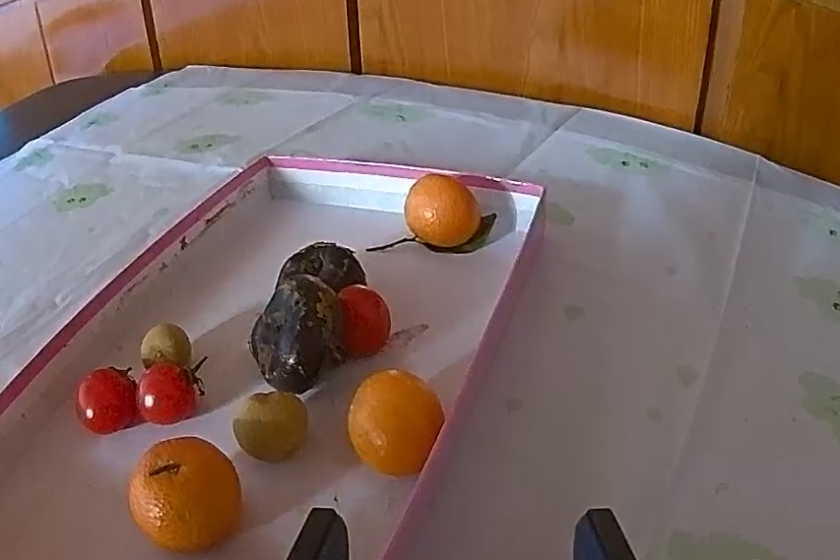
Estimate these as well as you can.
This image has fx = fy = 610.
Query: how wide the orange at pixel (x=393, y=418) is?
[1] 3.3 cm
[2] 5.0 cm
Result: 1
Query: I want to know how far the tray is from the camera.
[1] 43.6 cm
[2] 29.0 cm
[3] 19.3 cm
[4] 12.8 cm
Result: 3
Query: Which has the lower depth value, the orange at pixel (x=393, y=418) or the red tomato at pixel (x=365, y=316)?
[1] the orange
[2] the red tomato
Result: 1
